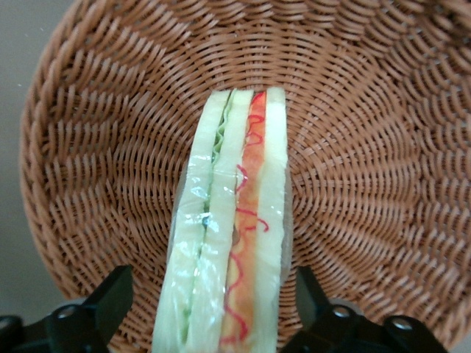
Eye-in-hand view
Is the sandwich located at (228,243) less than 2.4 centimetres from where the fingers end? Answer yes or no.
No.
